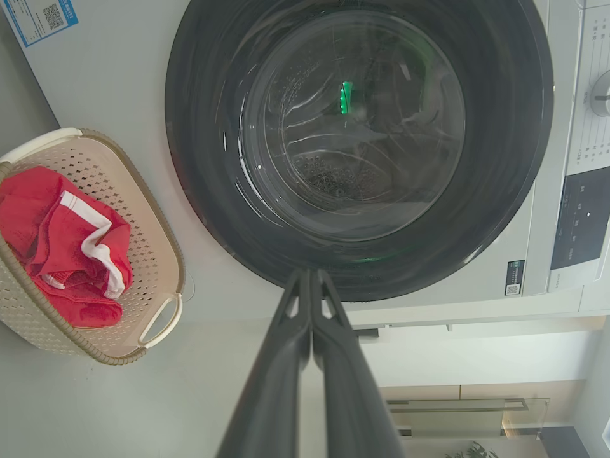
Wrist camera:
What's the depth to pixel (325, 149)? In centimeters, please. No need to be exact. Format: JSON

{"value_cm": 40}

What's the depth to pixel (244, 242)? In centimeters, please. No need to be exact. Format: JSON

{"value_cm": 41}

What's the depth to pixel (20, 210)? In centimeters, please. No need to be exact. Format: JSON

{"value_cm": 33}

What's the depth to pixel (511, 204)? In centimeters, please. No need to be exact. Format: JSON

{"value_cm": 34}

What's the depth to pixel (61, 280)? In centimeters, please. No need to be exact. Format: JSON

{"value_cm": 35}

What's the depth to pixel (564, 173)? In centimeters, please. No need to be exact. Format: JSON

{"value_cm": 35}

